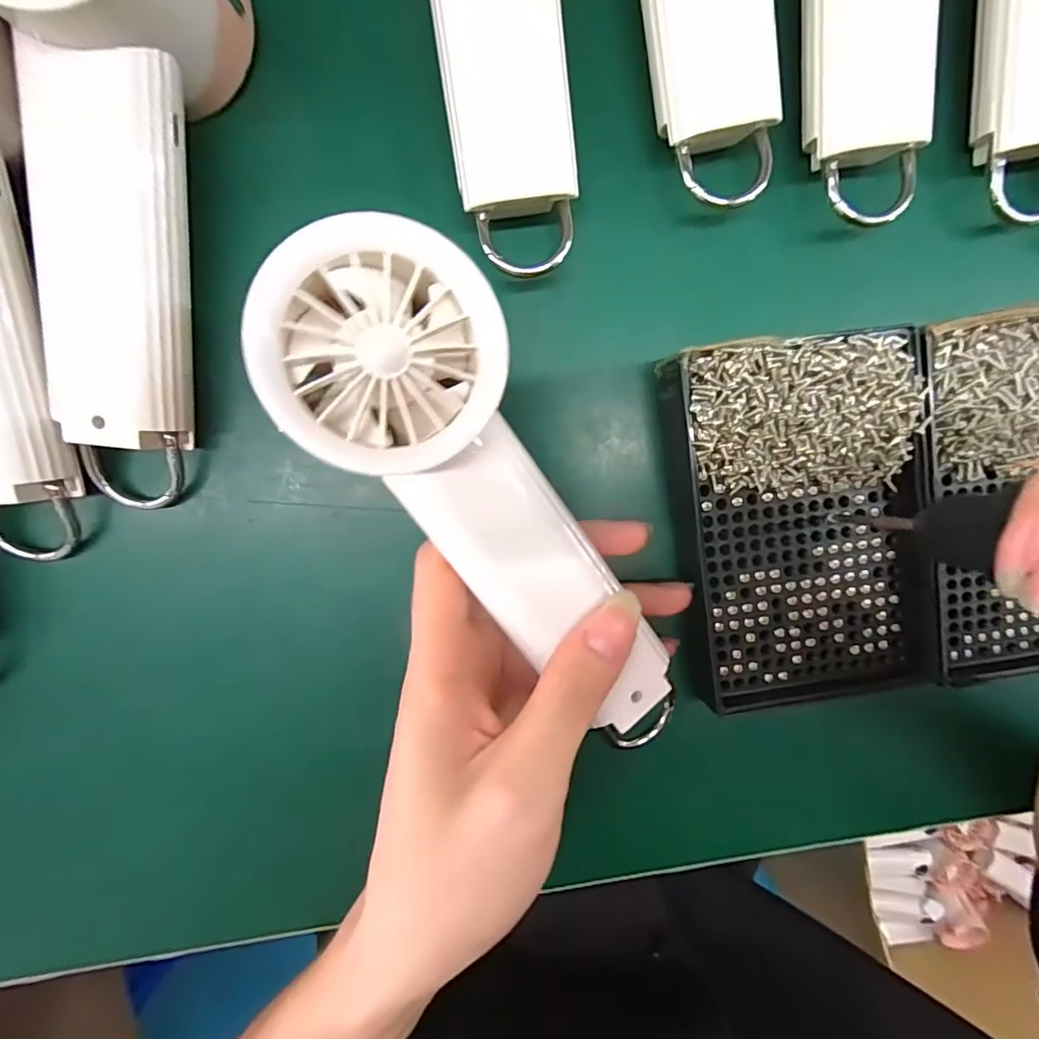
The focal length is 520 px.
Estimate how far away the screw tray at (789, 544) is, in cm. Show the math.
Endpoints: (789, 339), (789, 705)
True size ≈ 14.2 cm
Size in pixels = 705 - 339 = 366 px
Distance = focal length × true size / size in pixels = 520 × 14.2 / 366 = 20.2 cm
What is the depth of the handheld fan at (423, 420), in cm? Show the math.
Endpoints: (248, 288), (669, 686)
True size ≈ 17.4 cm
Size in pixels = √((669 - 248)² + (686 - 288)²) = 579 px
Distance = focal length × true size / size in pixels = 520 × 17.4 / 579 = 15.6 cm
